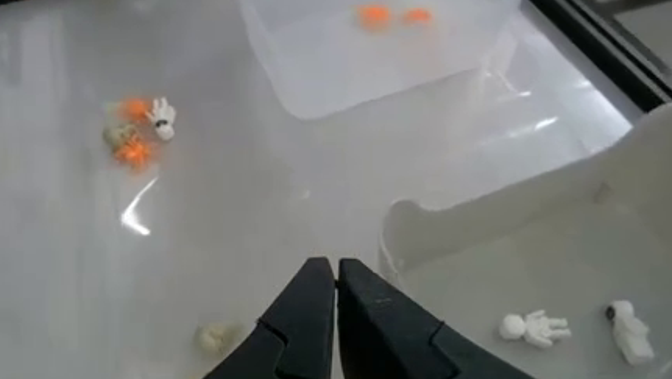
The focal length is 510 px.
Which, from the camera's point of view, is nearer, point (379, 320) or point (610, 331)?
point (379, 320)

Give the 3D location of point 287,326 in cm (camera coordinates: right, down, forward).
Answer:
(-0.7, 2.0, 7.3)

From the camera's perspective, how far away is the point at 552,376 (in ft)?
0.872

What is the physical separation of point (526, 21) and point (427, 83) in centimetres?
11.7

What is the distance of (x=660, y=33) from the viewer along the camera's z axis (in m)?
1.655

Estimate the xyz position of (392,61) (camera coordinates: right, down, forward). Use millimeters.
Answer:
(43, -100, 405)

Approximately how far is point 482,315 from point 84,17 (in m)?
0.405

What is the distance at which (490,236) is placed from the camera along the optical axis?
1.006ft

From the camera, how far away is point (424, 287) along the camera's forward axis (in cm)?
29.1

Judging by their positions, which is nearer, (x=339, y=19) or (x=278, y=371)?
(x=278, y=371)

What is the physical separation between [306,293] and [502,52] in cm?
37.8

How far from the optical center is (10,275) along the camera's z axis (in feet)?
0.948

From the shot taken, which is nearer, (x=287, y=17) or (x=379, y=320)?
(x=379, y=320)

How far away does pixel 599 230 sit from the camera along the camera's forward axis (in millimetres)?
316

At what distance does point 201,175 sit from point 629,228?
10.63 inches

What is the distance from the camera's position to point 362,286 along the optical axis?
0.090 metres

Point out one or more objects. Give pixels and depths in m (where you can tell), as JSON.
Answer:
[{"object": "grey tray", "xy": [579, 267], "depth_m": 0.302}, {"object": "clear tray", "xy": [384, 17]}]

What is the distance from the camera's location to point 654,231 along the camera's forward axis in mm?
315
